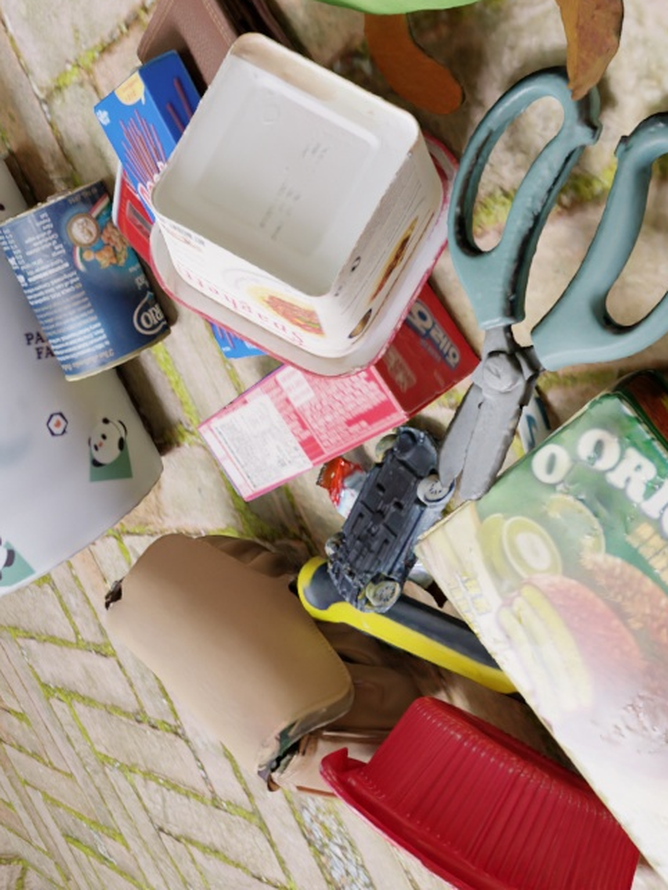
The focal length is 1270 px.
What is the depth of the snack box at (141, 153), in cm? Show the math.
Edges: (143, 63), (234, 359)
Physical size ≈ 16.1 cm
Apparent size = √((234 - 143)² + (359 - 63)²) = 310 px
Distance = focal length × physical size / apparent size = 1270 × 16.1 / 310 = 66.0 cm
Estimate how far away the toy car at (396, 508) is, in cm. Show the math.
Edges: (429, 434), (349, 603)
Physical size ≈ 9.9 cm
Apparent size = √((429 - 349)² + (603 - 434)²) = 187 px
Distance = focal length × physical size / apparent size = 1270 × 9.9 / 187 = 67.2 cm
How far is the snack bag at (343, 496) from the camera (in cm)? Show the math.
Edges: (351, 450), (429, 603)
Physical size ≈ 9.7 cm
Apparent size = √((429 - 351)² + (603 - 450)²) = 172 px
Distance = focal length × physical size / apparent size = 1270 × 9.7 / 172 = 71.6 cm
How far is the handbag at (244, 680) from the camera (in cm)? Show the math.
Edges: (145, 548), (366, 758)
Physical size ≈ 19.1 cm
Apparent size = √((366 - 145)² + (758 - 548)²) = 305 px
Distance = focal length × physical size / apparent size = 1270 × 19.1 / 305 = 79.5 cm
